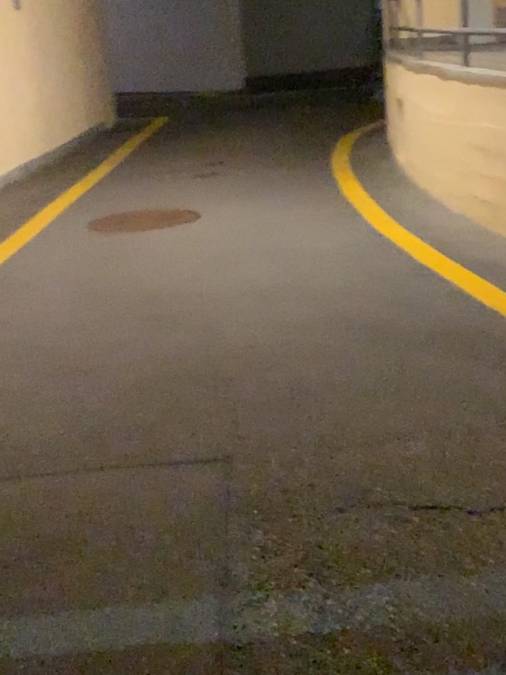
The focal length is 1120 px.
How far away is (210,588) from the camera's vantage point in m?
2.87

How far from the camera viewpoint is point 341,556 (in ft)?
9.68

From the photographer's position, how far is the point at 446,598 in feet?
8.98

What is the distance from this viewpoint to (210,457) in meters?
3.57

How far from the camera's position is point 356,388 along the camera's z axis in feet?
13.2

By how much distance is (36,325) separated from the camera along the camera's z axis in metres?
5.02

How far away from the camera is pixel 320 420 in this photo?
378cm

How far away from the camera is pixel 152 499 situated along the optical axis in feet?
10.9
